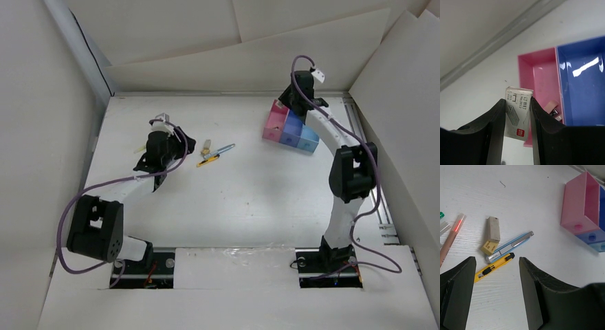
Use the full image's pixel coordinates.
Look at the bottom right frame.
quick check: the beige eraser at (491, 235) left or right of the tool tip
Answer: left
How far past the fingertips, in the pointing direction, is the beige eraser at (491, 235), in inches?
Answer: roughly 3.9 inches
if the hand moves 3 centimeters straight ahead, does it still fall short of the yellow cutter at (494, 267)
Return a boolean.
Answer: true
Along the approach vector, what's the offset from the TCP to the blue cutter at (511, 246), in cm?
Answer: roughly 10.7 centimeters
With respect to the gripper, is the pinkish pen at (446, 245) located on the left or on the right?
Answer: left
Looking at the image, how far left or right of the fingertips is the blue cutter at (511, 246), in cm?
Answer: right by 2.4 centimeters
